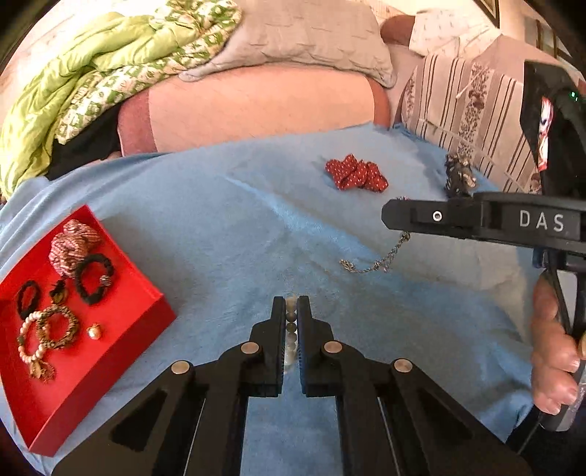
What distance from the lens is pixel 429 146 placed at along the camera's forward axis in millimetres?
541

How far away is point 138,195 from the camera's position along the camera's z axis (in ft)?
0.969

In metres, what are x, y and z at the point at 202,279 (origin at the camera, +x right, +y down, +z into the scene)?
(-0.085, 0.033, 0.202)

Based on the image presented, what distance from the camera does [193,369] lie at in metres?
0.066

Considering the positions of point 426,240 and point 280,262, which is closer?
point 280,262

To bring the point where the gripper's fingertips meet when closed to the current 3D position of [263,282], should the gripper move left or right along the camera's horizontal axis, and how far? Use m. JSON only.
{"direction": "left", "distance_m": 0.026}

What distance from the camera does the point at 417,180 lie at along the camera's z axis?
37.8 cm

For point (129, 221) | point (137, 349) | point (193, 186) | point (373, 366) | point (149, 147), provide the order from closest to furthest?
point (373, 366), point (137, 349), point (129, 221), point (193, 186), point (149, 147)

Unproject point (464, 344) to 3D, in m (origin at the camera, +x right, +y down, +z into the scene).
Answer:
(0.169, 0.097, 0.156)

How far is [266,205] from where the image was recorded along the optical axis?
0.288 metres

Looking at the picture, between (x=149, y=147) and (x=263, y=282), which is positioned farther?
(x=149, y=147)

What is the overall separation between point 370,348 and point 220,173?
1.064 ft

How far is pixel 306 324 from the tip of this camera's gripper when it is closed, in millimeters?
37

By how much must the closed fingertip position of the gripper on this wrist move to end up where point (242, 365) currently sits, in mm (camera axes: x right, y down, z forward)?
(-17, 7, -61)

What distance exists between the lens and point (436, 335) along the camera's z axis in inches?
6.60

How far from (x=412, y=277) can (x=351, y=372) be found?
0.618 ft

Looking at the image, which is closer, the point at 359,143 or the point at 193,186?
the point at 193,186

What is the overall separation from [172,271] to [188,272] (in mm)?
19

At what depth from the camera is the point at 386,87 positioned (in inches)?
23.08

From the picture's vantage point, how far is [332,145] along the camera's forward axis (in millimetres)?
465

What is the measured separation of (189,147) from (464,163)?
650mm

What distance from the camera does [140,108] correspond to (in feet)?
1.185

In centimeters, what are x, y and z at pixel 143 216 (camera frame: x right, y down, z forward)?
(-20.4, -4.0, 26.0)

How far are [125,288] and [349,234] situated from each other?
0.251m

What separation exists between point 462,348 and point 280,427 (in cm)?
17.7

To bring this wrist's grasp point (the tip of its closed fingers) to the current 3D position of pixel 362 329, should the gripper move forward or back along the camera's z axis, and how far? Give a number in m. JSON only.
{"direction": "forward", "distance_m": 0.046}

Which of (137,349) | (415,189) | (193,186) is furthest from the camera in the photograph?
(415,189)
